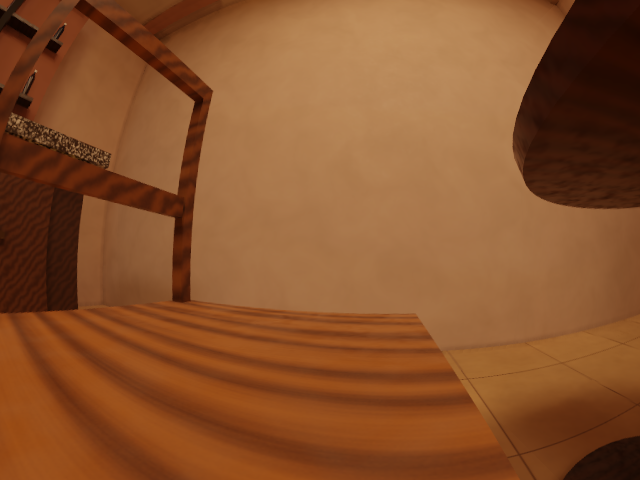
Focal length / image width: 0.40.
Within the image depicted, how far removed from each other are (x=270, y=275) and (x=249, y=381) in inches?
66.86

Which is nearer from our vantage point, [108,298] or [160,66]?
[160,66]

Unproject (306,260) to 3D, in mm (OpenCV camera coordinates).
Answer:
(-92, 140, 1750)

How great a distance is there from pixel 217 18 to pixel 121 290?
144.94 inches

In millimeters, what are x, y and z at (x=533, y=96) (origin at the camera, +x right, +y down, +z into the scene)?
(230, -154, 179)

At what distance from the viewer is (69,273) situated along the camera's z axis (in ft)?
2.771

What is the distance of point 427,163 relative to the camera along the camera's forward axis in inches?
63.54

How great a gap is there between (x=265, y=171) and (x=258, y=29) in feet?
6.150

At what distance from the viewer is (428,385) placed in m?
0.130

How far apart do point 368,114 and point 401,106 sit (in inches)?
10.40

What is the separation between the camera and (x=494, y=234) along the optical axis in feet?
4.777

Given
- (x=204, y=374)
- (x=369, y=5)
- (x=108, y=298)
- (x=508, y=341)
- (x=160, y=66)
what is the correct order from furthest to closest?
(x=108, y=298)
(x=369, y=5)
(x=508, y=341)
(x=160, y=66)
(x=204, y=374)

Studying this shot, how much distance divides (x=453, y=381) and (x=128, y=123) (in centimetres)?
395.0

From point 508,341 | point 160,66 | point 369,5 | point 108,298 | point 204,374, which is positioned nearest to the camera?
point 204,374

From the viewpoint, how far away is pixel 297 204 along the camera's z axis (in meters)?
1.808

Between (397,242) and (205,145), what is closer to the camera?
(397,242)

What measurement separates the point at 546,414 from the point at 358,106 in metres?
2.145

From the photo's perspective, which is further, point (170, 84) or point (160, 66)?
point (170, 84)

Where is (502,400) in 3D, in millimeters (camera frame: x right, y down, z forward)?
(746, 656, 722)

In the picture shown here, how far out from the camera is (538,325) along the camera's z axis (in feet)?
4.247

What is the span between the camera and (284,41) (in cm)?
203.8

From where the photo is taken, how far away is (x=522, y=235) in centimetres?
139.9

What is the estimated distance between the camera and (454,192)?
61.08 inches
